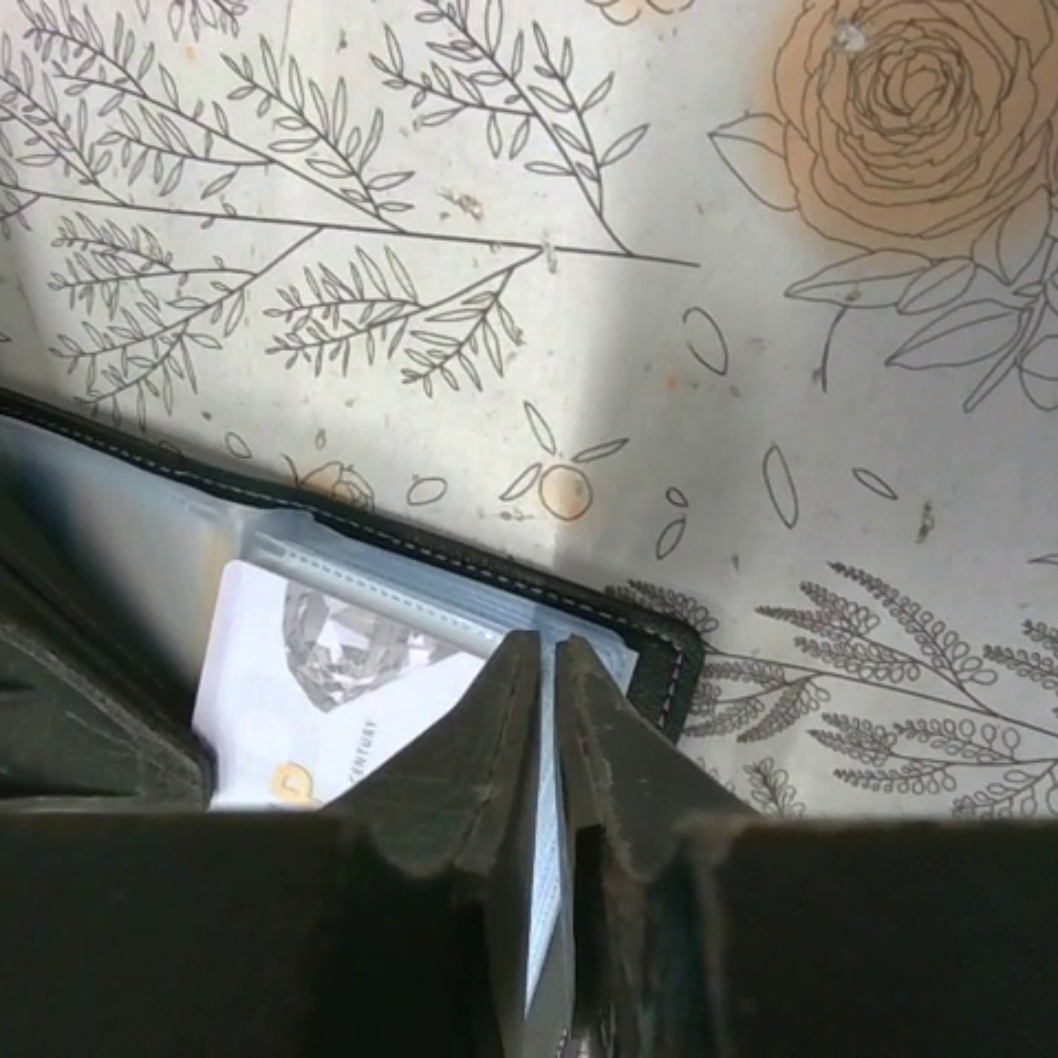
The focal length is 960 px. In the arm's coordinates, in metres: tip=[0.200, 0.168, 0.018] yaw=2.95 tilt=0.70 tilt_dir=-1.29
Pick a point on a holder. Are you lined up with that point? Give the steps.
Holder: at (649, 631)
Going straight down, the gripper lands at: (576, 627)
Error right in the image ≈ 0.012 m
Error up in the image ≈ 0.000 m
Image right, in the arm's axes = (cos(yaw), sin(yaw)) = (cos(2.95), sin(2.95)) = (-0.982, 0.190)
Image up, in the arm's axes = (-sin(yaw), cos(yaw)) = (-0.190, -0.982)
Move = error right × image right + error up × image up = 0.012 × (-0.982, 0.190) + 0.000 × (-0.190, -0.982) = (-0.012, 0.002) m
Target = tip + move = (0.200, 0.168) + (-0.012, 0.002) = (0.188, 0.170) m
Distance to move = √((-0.012)² + 0.002²) = 0.012 m
Lined up (within 0.02 m)? 0.012 < 0.02, so yes
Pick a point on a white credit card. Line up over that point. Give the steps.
White credit card: at (320, 677)
Going straight down, the gripper lands at: (576, 627)
Error right in the image ≈ -0.043 m
Error up in the image ≈ -0.010 m
Image right, in the arm's axes = (cos(yaw), sin(yaw)) = (cos(2.95), sin(2.95)) = (-0.982, 0.190)
Image up, in the arm's axes = (-sin(yaw), cos(yaw)) = (-0.190, -0.982)
Move = error right × image right + error up × image up = -0.043 × (-0.982, 0.190) + (-0.010) × (-0.190, -0.982) = (0.044, 0.002) m
Target = tip + move = (0.200, 0.168) + (0.044, 0.002) = (0.244, 0.170) m
Distance to move = √(0.044² + 0.002²) = 0.044 m
Lined up before moving (within 0.02 m)? 0.044 ≥ 0.02, so no
